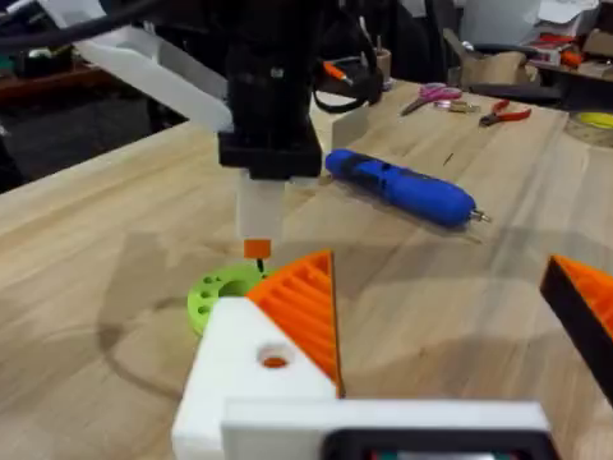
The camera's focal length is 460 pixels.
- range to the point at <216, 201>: 56.8 cm
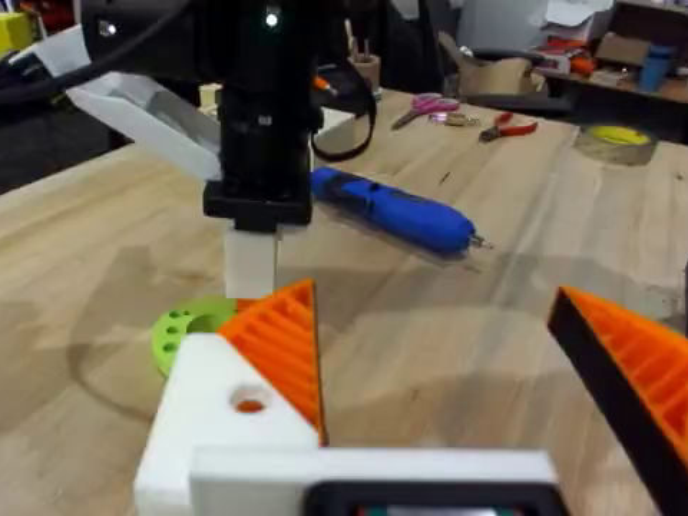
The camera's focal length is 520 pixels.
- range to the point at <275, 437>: 13.4 cm
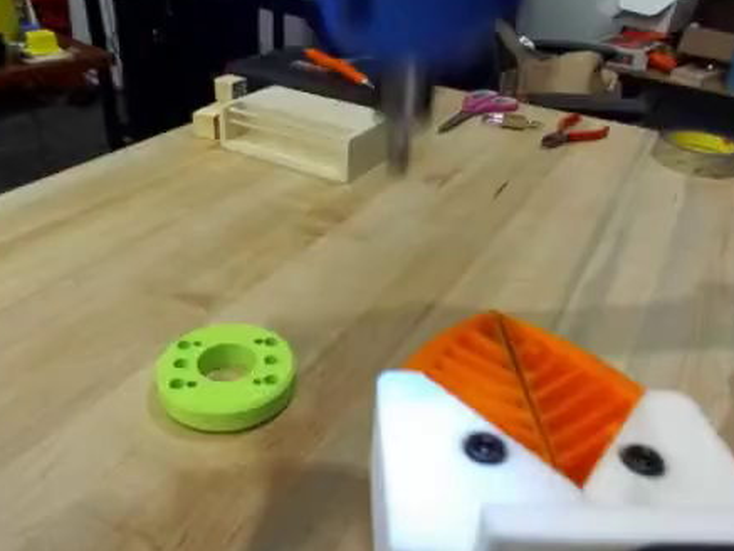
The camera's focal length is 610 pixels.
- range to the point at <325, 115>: 71.5 cm
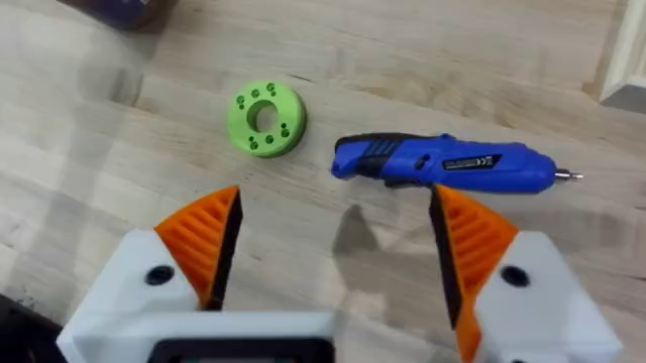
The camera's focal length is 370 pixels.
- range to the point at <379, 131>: 40.0 cm
